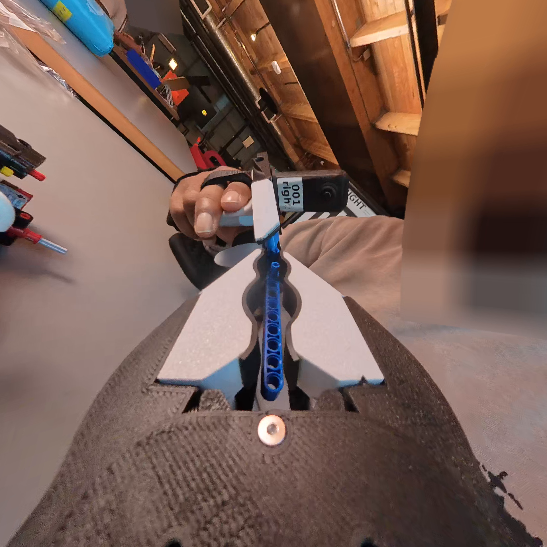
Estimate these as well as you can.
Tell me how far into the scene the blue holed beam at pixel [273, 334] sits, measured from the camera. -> ~0.105 meters
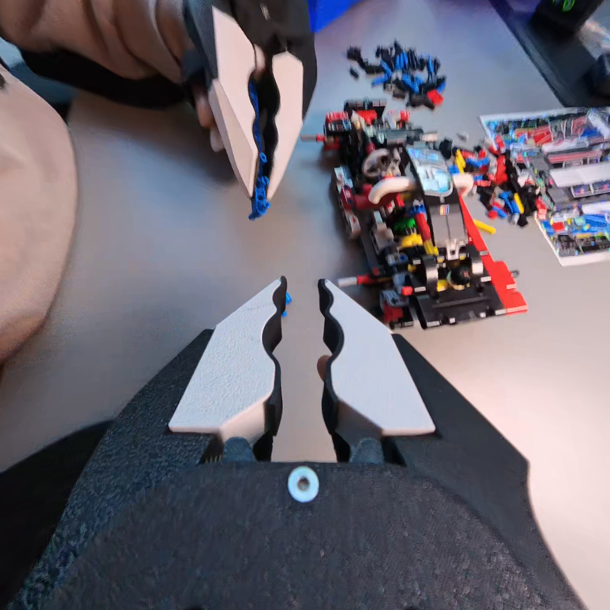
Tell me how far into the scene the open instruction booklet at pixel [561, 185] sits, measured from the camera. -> ~0.278 meters
